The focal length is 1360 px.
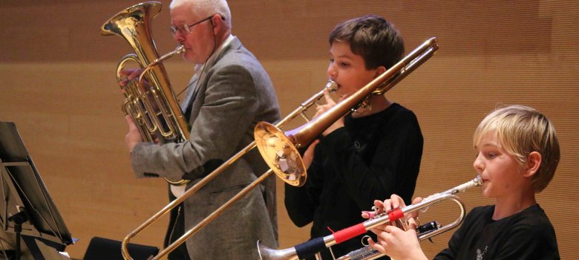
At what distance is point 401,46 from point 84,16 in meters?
5.29

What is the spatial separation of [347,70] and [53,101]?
584 cm

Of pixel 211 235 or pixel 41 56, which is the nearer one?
pixel 211 235

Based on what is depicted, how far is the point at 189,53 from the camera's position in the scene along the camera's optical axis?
17.0ft

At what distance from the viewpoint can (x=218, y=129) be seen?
4.80 meters

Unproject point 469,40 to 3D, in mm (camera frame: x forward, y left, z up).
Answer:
(6359, -840, 418)

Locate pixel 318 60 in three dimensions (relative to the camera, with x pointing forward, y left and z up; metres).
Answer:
(7.39, -0.16, 0.38)

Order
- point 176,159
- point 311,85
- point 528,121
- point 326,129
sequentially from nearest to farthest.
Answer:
1. point 528,121
2. point 326,129
3. point 176,159
4. point 311,85

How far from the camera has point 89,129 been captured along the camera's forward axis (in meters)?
9.37

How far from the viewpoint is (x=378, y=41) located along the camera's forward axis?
4207 millimetres

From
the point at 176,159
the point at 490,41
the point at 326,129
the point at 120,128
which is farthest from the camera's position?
the point at 120,128

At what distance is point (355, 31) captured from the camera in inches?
165

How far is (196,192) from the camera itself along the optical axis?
497 cm

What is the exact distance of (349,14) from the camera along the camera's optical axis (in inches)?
281

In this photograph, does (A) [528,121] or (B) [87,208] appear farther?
(B) [87,208]

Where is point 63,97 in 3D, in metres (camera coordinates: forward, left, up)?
(9.64, 1.60, 0.23)

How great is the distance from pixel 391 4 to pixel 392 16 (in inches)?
2.6

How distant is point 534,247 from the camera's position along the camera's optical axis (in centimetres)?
309

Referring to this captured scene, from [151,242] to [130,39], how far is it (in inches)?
151

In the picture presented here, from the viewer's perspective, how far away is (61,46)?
9.58 meters

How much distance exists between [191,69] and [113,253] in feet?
10.2

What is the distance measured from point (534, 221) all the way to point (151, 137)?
7.81ft

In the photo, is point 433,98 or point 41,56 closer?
point 433,98
